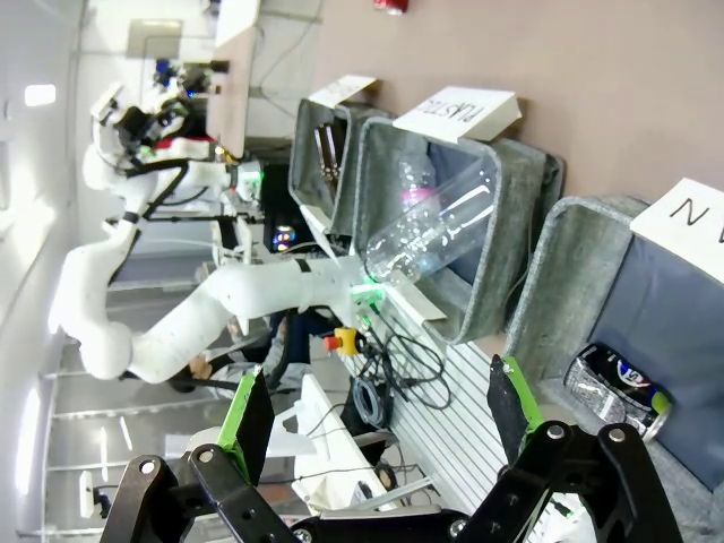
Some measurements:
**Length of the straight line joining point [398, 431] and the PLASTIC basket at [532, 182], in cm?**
75.0 cm.

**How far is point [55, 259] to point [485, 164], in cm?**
420.6 cm.

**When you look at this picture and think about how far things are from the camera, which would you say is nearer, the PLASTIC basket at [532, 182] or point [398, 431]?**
The PLASTIC basket at [532, 182].

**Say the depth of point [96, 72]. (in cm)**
326.7 cm.

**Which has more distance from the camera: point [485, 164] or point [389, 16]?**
Point [389, 16].

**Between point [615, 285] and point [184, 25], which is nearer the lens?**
Point [615, 285].

